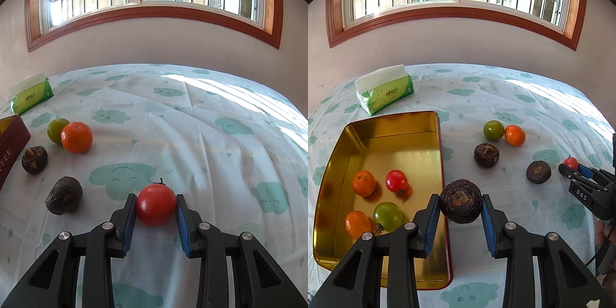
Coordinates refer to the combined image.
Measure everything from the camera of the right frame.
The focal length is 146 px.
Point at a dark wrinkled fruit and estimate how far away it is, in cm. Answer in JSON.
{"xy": [461, 201], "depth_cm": 10.9}
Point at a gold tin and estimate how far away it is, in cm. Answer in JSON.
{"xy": [440, 151], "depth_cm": 17.2}
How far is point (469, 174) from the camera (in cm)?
21.5
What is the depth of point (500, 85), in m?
0.401
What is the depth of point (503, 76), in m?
0.455
